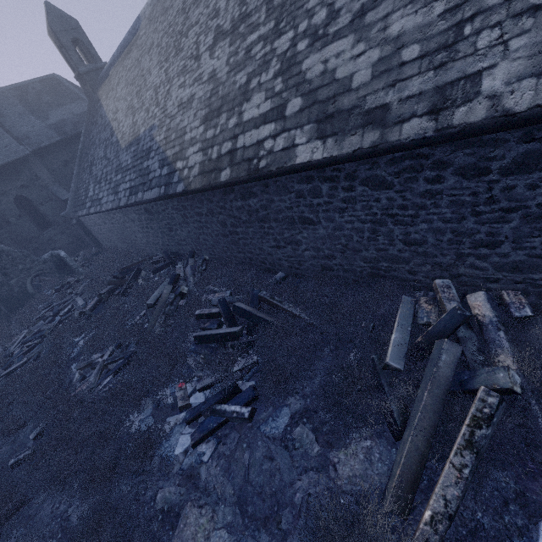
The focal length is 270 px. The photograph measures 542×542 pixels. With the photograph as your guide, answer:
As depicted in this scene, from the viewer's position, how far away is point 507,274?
372 cm

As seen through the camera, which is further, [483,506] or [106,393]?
[106,393]

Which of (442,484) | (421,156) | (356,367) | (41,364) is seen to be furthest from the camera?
(41,364)

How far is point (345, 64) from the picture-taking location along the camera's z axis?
3.99 m

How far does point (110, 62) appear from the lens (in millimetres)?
15656

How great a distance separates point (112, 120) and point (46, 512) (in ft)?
49.7

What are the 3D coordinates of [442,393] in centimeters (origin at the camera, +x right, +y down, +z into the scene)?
(197, 141, 311)

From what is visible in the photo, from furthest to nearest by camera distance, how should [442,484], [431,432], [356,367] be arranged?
[356,367], [431,432], [442,484]

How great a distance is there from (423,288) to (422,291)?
8cm

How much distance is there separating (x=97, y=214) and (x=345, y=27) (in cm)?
1475

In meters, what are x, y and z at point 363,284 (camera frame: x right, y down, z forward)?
(1.75, 0.26, 5.10)

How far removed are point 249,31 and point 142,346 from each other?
765 cm

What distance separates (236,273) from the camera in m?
7.65

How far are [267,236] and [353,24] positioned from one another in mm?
3999

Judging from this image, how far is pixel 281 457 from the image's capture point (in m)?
3.64

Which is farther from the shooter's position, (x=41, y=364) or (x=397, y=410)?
(x=41, y=364)

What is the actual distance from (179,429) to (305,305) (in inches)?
125

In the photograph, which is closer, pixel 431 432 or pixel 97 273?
pixel 431 432

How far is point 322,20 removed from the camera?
176 inches

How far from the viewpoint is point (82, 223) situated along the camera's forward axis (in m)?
18.0

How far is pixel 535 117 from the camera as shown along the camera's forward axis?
2.48 metres

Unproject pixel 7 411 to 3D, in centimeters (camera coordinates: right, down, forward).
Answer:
(-718, 381, 737)

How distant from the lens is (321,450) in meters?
3.57
